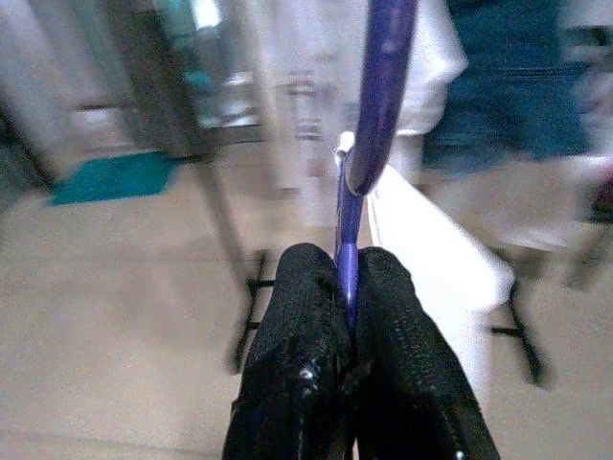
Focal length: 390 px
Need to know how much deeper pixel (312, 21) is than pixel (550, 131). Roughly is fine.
Around 12 cm
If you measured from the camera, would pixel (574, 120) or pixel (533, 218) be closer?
Pixel (574, 120)
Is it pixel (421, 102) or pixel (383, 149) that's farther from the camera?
Pixel (421, 102)
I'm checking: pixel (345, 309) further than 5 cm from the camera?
Yes
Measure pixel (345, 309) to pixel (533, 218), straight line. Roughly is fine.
Around 71 cm
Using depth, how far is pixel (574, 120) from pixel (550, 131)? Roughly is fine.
Around 3 cm
